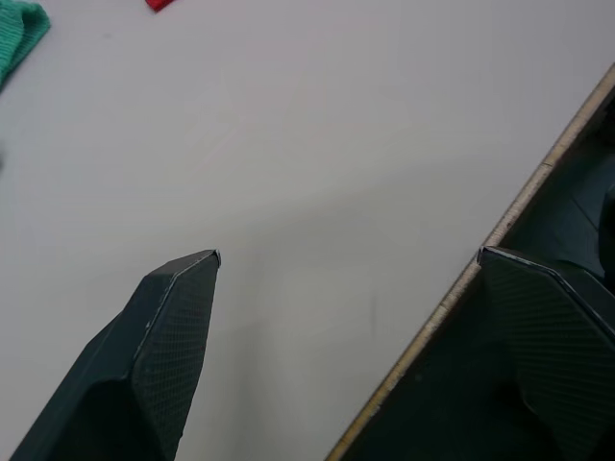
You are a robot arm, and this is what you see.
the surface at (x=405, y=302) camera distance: 0.105 meters
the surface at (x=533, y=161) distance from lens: 0.110 meters
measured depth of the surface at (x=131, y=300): 0.069 meters
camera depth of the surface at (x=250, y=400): 0.104 meters
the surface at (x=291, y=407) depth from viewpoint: 0.100 meters
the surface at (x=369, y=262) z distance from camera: 0.113 meters
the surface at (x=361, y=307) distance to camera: 0.108 meters
